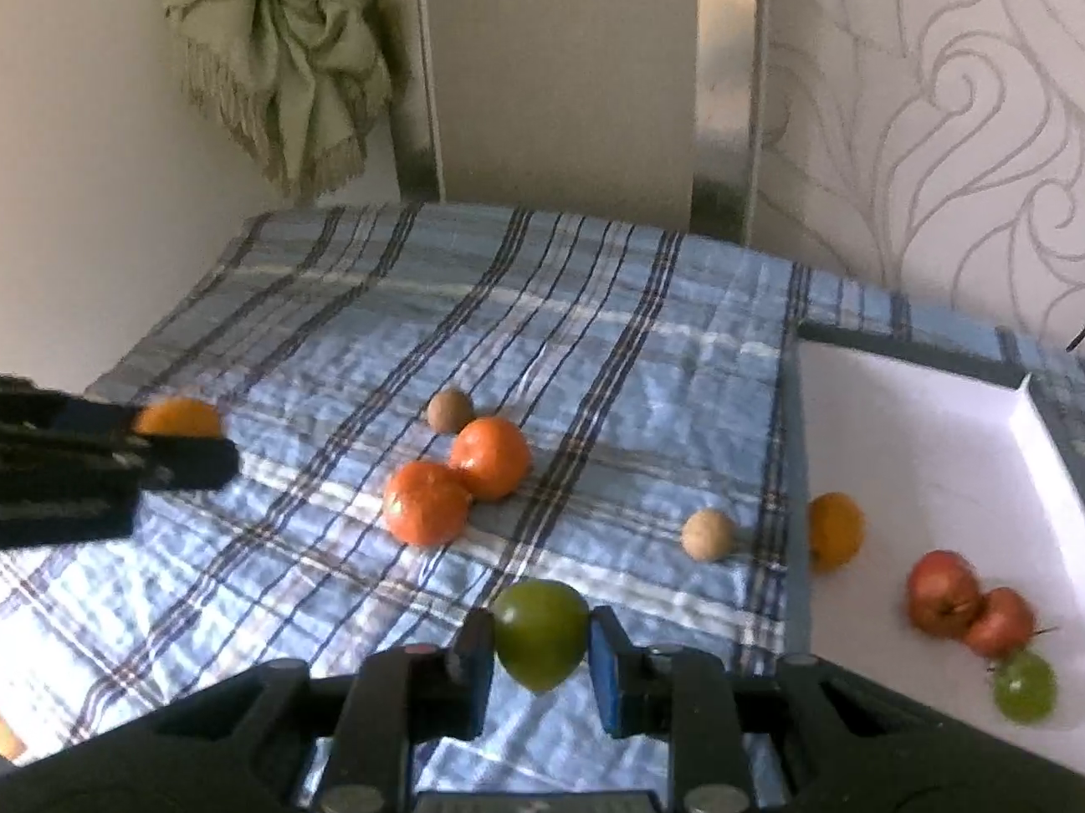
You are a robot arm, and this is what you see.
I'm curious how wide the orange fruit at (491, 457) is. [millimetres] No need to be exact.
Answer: 35 millimetres
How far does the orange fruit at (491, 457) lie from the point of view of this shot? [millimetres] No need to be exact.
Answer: 282 millimetres
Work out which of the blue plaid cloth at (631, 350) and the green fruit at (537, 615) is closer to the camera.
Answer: The green fruit
